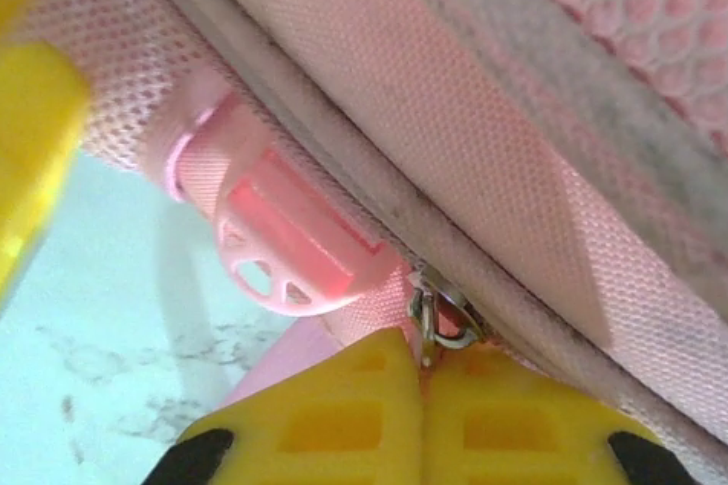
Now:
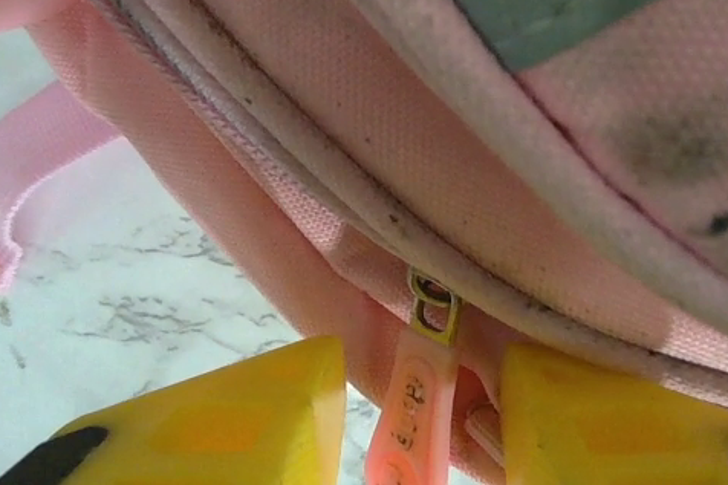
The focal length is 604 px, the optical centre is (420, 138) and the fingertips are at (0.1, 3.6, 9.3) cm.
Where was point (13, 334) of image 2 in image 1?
[74, 429]
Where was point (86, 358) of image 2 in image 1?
[134, 460]
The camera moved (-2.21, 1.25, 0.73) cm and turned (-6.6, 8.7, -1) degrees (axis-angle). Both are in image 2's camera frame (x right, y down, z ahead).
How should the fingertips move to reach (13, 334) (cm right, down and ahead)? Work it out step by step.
Same point in image 1: (74, 429)
Lens distortion: small
With the camera's turn undone = (74, 429) rotated by (6.6, -8.7, 1) degrees = (-44, 366)
Disparity in x = -44 - 13 = -57 px
Pixels from centre = -44 - 420 = -464 px
Depth = (focal length * move right - pixels from centre * move ahead) / disparity = (604 * (-2.21) - (-464) * 0.73) / (-57) = (-1334.84 - (-338.72)) / (-57) = -996.12 / (-57) = 17.5 cm
Right of the camera: about -12.0 cm
Down from the camera: about 5.7 cm
Offset = (right, down, depth) - fingertips = (-12.0, 5.7, 17.5) - (0.1, 3.6, 9.3) = (-12.1, 2.1, 8.2) cm
Would the fingertips close on that exact spot? no
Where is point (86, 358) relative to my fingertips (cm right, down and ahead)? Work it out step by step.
Same point in image 1: (134, 460)
Lens distortion: small
With the camera's turn undone = (134, 460) rotated by (6.6, -8.7, 1) degrees = (27, 393)
Disparity in x = 27 - 86 = -59 px
Pixels from centre = 27 - 420 = -393 px
Depth = (focal length * move right - pixels from centre * move ahead) / disparity = (604 * (-2.21) - (-393) * 0.73) / (-59) = (-1334.84 - (-286.89)) / (-59) = -1047.95 / (-59) = 17.8 cm
Right of the camera: about -10.0 cm
Down from the camera: about 6.6 cm
Offset = (right, down, depth) - fingertips = (-10.0, 6.6, 17.8) - (0.1, 3.6, 9.3) = (-10.1, 3.0, 8.5) cm
Would the fingertips close on that exact spot? no
